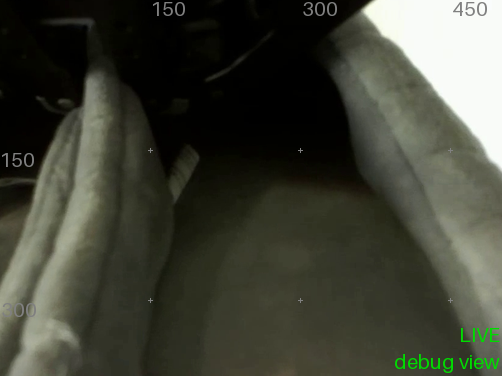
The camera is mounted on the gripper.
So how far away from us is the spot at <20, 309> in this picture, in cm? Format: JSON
{"value_cm": 8.7}

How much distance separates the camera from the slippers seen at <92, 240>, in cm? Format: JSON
{"value_cm": 9.2}

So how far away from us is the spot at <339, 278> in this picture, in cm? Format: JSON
{"value_cm": 10.9}

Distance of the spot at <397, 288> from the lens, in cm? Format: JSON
{"value_cm": 10.8}

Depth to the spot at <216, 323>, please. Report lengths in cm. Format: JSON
{"value_cm": 10.0}

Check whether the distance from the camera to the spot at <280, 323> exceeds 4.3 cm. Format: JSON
{"value": true}

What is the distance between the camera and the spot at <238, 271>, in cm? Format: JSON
{"value_cm": 11.0}

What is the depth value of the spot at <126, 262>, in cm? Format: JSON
{"value_cm": 9.5}

